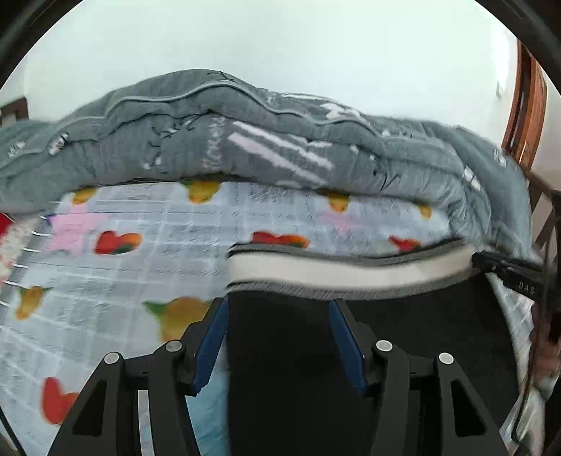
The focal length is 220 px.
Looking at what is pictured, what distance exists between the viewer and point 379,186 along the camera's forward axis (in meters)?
0.396

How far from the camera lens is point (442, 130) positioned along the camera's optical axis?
53.6cm

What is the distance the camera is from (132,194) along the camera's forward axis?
32.0 cm

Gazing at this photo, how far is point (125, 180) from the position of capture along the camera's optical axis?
34.4 centimetres

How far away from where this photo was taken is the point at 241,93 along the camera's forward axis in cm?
33.4

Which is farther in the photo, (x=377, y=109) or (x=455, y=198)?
(x=377, y=109)

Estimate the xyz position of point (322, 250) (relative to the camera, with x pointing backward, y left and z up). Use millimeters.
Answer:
(-319, -61, -33)

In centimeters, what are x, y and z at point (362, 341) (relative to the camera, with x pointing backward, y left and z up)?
(-7.6, -3.3, -4.4)

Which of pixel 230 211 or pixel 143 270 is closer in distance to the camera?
pixel 143 270

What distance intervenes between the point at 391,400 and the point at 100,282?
0.292 m

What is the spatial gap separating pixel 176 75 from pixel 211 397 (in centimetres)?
50.5

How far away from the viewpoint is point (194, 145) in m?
0.327

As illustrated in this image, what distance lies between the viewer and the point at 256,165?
0.344 m

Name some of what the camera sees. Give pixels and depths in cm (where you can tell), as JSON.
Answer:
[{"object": "fruit-print sheet", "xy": [111, 276], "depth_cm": 20.9}, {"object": "pants", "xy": [288, 356]}, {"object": "grey quilt", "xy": [246, 146], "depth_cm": 32.8}]

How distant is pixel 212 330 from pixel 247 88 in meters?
0.395

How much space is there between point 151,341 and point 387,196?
49.2 centimetres

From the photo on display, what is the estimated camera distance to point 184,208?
32.5cm
